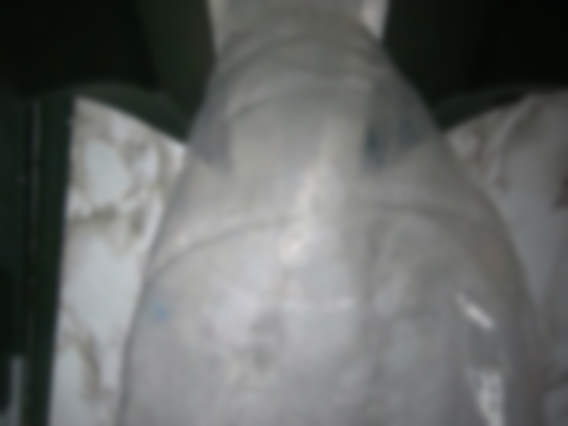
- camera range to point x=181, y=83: 3.3 inches.
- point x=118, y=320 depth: 13.3 inches.
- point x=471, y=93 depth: 2.7 inches.
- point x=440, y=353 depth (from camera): 13.6 inches.
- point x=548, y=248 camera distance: 11.1 inches.
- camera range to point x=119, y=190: 11.2 inches.
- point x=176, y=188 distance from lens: 11.1 inches.
